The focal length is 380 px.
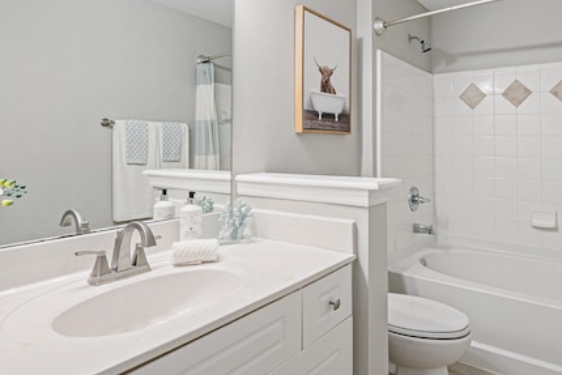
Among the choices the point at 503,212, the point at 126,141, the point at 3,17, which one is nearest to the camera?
the point at 3,17

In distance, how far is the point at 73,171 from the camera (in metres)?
1.16

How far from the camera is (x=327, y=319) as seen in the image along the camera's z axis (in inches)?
45.3

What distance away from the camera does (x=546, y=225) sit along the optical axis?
7.98 feet

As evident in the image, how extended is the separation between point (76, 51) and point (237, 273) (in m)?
0.78

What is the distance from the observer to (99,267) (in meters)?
1.10

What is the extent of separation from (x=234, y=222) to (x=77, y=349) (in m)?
0.74

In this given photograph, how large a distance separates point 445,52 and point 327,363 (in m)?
2.63

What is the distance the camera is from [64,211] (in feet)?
3.76

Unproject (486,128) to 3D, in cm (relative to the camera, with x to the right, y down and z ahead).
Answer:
(156, -44, 266)

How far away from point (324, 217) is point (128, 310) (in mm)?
636

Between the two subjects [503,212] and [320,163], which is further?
[503,212]

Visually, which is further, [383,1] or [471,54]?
[471,54]

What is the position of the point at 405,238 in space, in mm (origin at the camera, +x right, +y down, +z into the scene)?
(862, 346, 2535)

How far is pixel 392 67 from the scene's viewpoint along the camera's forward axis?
236 centimetres

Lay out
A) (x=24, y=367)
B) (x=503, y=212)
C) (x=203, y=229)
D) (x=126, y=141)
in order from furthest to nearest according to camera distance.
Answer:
(x=503, y=212), (x=203, y=229), (x=126, y=141), (x=24, y=367)

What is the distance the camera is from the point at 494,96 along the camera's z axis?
261 cm

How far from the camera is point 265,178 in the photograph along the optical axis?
148cm

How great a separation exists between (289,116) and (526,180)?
1.87 meters

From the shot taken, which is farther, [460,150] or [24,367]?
[460,150]

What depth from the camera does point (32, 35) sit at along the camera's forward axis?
3.44ft

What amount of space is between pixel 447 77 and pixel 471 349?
1968 mm

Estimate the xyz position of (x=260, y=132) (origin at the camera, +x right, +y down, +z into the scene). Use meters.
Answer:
(-0.08, -0.25, 1.71)
